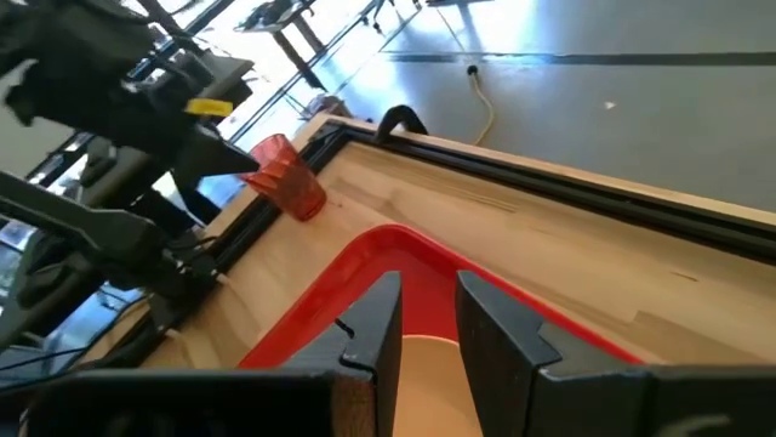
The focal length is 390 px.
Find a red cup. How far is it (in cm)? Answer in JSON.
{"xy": [284, 181], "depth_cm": 56.1}
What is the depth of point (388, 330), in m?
0.071
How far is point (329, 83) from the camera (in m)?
3.421
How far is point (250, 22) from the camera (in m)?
2.482
